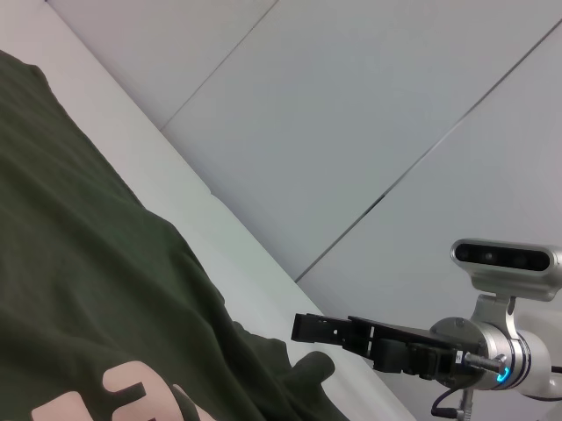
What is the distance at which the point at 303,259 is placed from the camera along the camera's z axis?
0.92 meters

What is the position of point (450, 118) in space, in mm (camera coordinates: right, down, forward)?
(285, -155, 875)

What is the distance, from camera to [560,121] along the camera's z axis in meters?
0.83

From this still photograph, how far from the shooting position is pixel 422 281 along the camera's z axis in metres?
0.86

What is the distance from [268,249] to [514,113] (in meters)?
0.46

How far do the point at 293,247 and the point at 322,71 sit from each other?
0.32 meters

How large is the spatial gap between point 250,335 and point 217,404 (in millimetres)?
133

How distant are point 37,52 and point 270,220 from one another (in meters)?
0.45

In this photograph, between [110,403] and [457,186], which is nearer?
[110,403]

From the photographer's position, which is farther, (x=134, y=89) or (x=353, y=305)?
(x=134, y=89)

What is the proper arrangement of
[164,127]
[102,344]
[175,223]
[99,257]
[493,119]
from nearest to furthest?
1. [102,344]
2. [99,257]
3. [175,223]
4. [493,119]
5. [164,127]

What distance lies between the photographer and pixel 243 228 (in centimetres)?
90.0

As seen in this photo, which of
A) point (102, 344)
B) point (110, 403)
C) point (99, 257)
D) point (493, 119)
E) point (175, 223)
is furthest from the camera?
point (493, 119)

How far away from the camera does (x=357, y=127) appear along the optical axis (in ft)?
3.02

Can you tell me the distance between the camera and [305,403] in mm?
454

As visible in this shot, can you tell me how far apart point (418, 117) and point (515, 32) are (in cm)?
19.7

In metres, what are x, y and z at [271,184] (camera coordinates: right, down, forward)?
(-0.007, -0.053, 0.955)

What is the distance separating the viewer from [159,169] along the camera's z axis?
77.0 cm

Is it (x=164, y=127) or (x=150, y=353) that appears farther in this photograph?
(x=164, y=127)

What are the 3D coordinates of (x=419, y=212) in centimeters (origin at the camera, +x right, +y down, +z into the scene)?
(23.4, -0.2, 87.3)

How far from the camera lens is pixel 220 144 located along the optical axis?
993 mm

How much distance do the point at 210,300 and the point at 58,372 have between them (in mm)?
213

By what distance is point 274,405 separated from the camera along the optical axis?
1.324 feet
